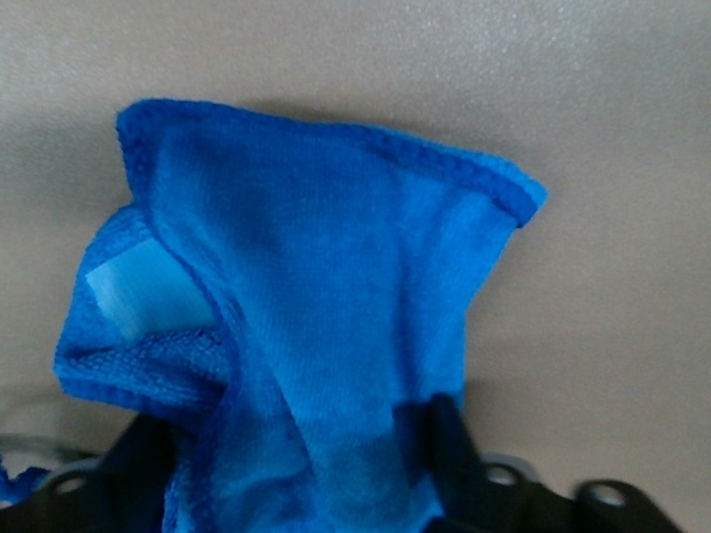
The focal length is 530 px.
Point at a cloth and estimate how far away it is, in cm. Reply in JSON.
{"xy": [285, 279], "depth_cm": 11.8}
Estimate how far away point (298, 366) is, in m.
0.119
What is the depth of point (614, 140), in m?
0.132
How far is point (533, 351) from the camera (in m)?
0.147
